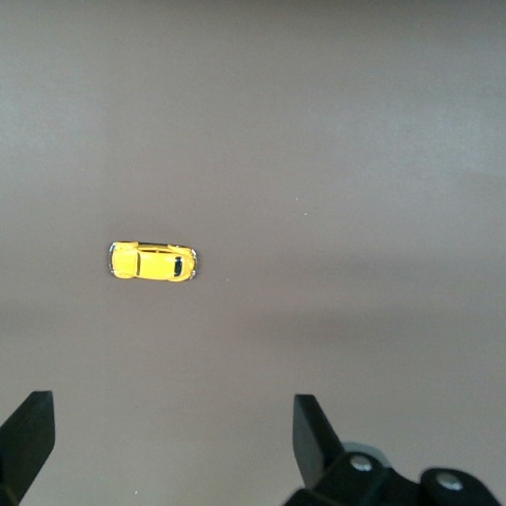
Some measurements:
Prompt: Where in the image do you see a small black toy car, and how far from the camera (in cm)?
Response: No small black toy car in view, so I can't say.

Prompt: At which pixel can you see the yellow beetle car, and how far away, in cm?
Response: column 152, row 263, 50.6 cm

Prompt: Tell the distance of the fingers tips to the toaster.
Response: I can't see the toaster here.

